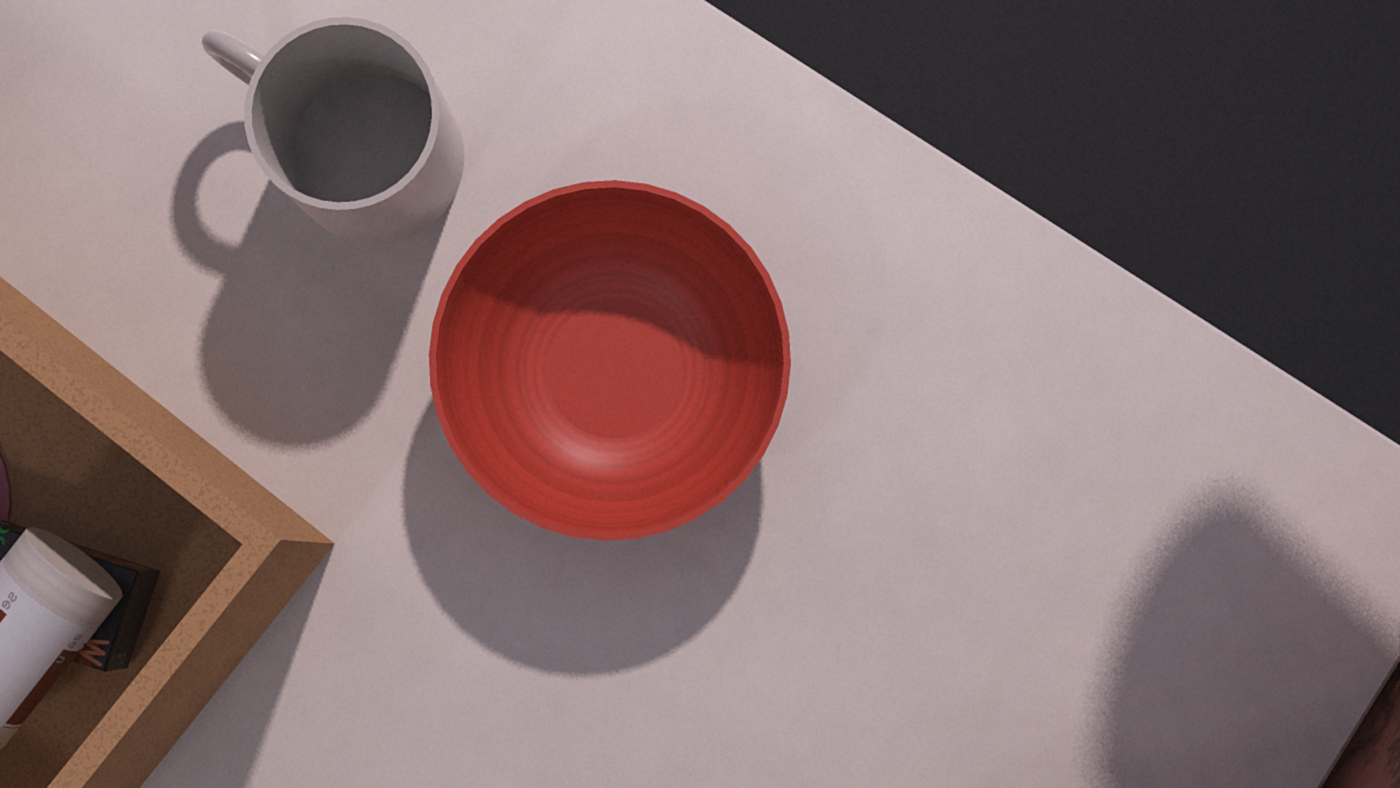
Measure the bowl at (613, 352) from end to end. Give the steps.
Actual size ≈ 14.9 cm
Edge pixels: (529, 521), (690, 199)
Size in the image = √((690 − 529)² + (521 − 199)²) = 360 px
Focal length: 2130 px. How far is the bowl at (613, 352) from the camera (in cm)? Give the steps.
Distance from the camera = focal length × actual size / size in the image = 2130 × 14.9 / 360 = 88.2 cm
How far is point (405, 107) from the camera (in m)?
0.94
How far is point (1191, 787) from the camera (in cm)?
91.7
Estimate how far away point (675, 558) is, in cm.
92.5
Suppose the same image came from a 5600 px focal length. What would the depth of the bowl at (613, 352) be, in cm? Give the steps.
Distance from the camera = focal length × actual size / size in the image = 5600 × 14.9 / 360 = 231.8 cm
